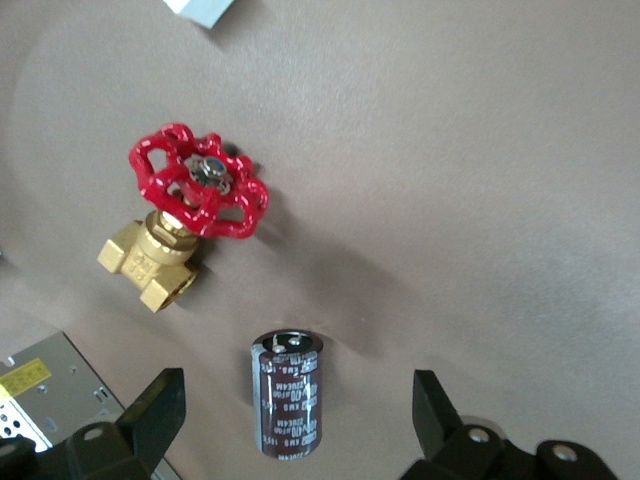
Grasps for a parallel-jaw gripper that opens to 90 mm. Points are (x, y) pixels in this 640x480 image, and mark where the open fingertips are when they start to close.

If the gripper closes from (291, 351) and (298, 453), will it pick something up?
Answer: No

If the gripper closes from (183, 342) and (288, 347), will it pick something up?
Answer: No

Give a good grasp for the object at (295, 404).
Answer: [[242, 378], [349, 387]]

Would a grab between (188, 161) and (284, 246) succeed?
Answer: No

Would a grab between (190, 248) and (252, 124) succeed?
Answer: Yes

